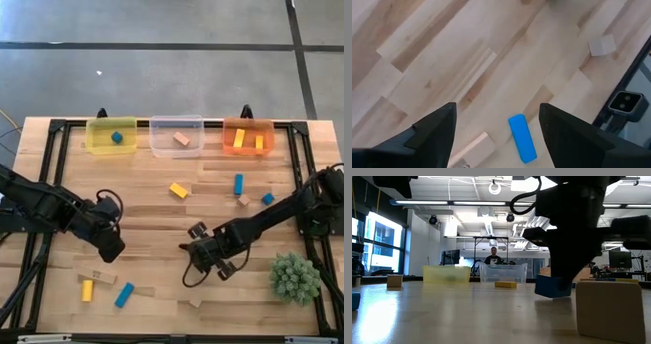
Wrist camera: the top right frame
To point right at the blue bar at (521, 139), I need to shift 5.0 centimetres right and 13.9 centimetres down.
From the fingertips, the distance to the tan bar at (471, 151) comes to 20.1 centimetres.
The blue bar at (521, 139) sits 30.5 centimetres from the camera.
